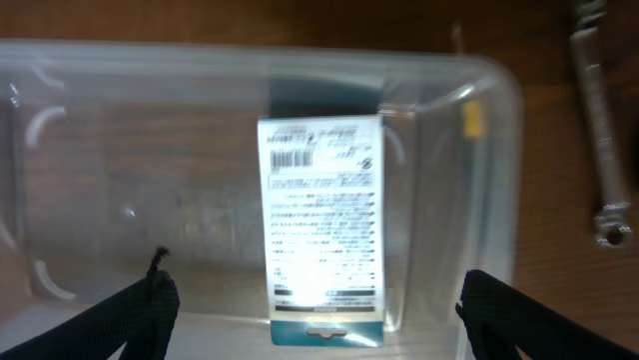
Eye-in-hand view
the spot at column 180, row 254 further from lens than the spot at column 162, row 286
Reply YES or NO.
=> YES.
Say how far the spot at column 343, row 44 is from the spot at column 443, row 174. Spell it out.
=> One hundred ten millimetres.
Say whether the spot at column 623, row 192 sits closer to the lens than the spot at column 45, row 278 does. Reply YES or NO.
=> YES.
